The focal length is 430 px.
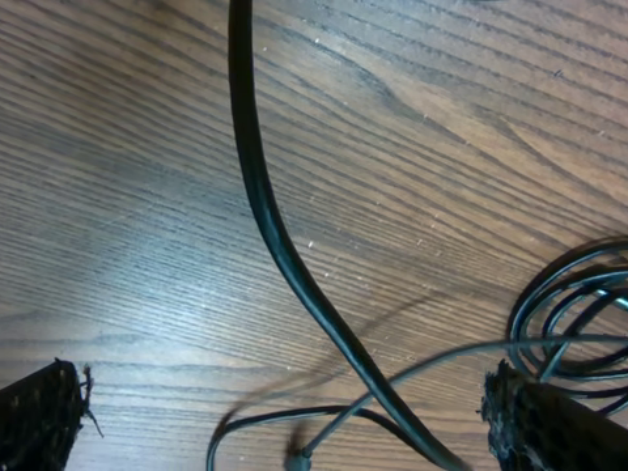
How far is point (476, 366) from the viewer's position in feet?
0.854

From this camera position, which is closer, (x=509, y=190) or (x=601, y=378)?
(x=509, y=190)

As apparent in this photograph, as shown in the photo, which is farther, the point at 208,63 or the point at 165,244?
the point at 165,244

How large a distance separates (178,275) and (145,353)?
53 mm

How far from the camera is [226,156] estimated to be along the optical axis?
0.571 ft

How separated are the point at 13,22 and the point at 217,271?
12.3 cm

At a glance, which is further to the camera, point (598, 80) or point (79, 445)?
point (79, 445)

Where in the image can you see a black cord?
[262, 196]

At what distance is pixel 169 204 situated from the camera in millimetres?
180

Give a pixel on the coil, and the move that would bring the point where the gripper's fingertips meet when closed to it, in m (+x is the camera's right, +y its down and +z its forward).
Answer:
(627, 300), offset (0.179, 0.002, 0.147)

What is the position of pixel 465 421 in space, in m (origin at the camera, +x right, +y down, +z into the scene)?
(0.099, 0.123, 0.285)

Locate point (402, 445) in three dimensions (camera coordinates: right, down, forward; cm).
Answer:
(5.9, 14.1, 28.8)

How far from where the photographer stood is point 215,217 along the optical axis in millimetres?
186

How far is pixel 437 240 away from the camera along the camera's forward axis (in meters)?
0.211

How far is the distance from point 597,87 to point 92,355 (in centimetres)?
26.7

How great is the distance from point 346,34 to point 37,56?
0.112m

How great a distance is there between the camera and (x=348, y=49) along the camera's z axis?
0.530ft

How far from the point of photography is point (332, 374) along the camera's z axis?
0.246m

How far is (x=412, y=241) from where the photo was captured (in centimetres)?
20.9
